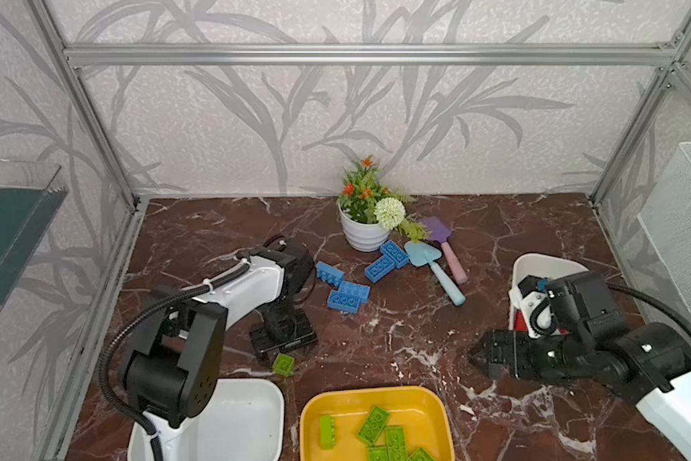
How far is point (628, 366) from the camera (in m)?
0.50
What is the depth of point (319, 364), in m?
0.95
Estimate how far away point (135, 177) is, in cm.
122.0
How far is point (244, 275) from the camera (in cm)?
64.7
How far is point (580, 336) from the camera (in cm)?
60.0
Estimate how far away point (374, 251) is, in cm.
111.6
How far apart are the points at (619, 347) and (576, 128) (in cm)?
75.9
